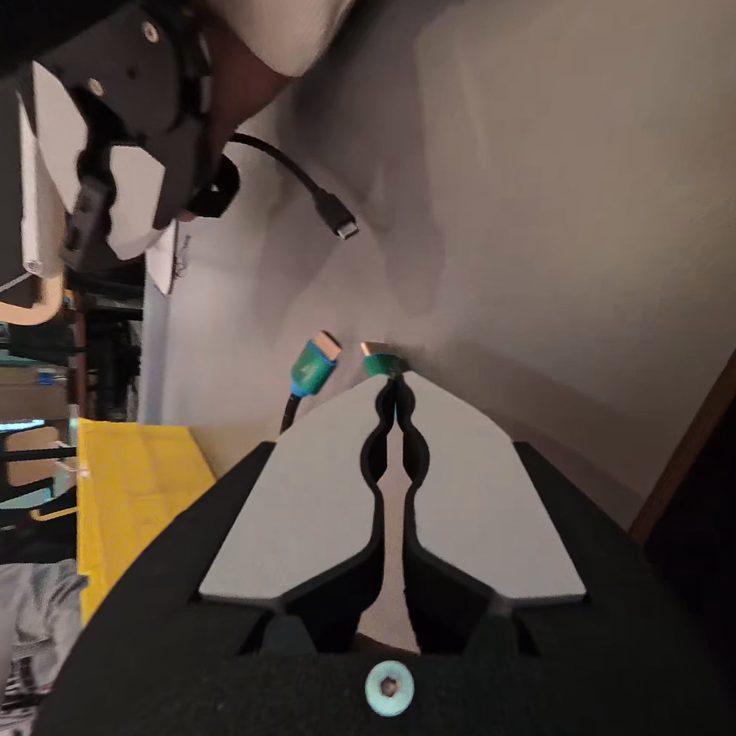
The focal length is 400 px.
[INFO] camera proximity the grey table at (566,188) vs point (244,160): The grey table at (566,188).
[INFO] range to point (260,495): 8.0 cm.
[INFO] point (623,537) depth from viewpoint: 6.6 cm.
[INFO] point (13,303) z-depth: 47.4 cm.
[INFO] point (585,192) camera depth: 12.5 cm.
[INFO] distance camera to point (675,325): 10.3 cm.
[INFO] point (719,233) z-depth: 9.7 cm.
[INFO] est. distance the grey table at (566,188) to point (719,233): 4.7 cm.
